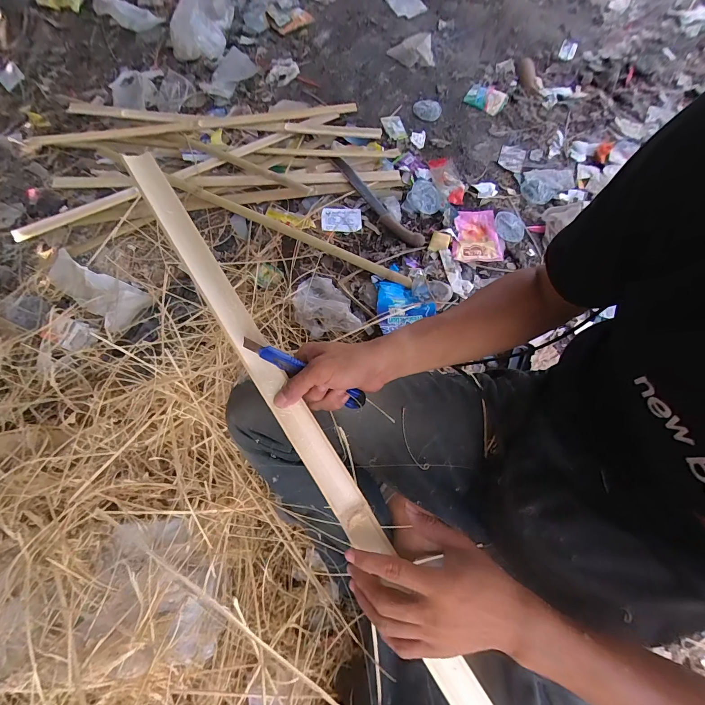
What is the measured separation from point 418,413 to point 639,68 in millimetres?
1545

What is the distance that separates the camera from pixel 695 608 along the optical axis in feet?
1.10

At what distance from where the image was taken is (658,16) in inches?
51.49

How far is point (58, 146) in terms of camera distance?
3.095 feet

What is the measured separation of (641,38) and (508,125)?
80.1 cm

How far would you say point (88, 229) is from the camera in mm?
849

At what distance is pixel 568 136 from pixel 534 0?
2.302ft

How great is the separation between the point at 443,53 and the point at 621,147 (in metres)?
0.63

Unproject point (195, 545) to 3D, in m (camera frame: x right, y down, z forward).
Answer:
(-0.255, 0.312, 0.546)

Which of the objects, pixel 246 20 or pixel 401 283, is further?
pixel 246 20

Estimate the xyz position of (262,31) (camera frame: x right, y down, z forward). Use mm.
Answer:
(-285, -1014, 1064)

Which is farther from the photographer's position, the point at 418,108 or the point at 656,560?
the point at 418,108

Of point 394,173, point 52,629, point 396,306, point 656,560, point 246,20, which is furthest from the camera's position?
point 246,20

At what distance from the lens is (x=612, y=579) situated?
337 millimetres

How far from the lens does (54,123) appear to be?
0.97 metres

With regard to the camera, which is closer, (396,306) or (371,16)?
(396,306)

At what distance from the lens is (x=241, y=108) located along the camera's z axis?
102.1cm

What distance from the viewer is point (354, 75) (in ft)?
3.42

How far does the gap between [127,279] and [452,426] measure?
0.79 m

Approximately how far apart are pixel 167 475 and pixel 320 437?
361mm

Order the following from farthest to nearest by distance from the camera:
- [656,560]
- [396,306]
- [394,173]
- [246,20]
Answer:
1. [246,20]
2. [394,173]
3. [396,306]
4. [656,560]

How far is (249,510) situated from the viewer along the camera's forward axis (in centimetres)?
56.6

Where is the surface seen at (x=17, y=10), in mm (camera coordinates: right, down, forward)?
(-1057, -1079, 1062)
